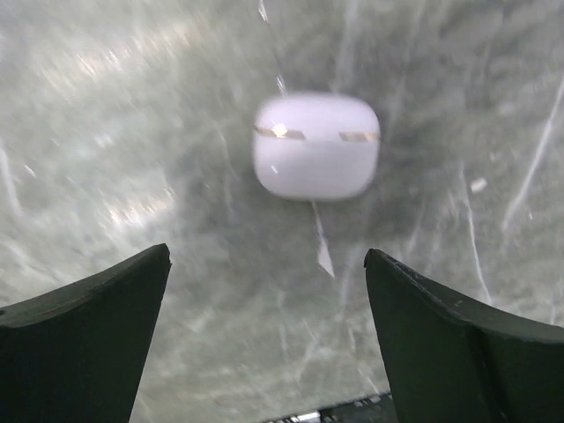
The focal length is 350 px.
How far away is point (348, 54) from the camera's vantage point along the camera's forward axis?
149 millimetres

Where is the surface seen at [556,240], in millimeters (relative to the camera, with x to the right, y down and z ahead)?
(155, 15, 192)

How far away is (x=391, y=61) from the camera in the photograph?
15.1 centimetres

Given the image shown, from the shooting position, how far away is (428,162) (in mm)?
170

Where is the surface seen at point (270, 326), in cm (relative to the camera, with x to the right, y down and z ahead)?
(-0.6, 6.7, 20.5)

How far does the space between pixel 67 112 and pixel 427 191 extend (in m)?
0.175

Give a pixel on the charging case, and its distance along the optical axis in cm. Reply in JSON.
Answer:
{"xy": [316, 145], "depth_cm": 14.2}

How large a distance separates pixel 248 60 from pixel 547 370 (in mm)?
142

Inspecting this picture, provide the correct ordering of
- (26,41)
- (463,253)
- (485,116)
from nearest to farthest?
(26,41), (485,116), (463,253)

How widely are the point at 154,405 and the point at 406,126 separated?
0.230 meters

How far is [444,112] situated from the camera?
6.33 inches

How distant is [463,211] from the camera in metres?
0.182

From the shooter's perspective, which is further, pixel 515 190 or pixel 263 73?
pixel 515 190

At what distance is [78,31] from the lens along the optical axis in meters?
0.140

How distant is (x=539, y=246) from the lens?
19.3cm

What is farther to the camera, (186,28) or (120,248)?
(120,248)

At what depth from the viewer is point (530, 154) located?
17.1cm

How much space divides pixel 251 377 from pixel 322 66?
187mm
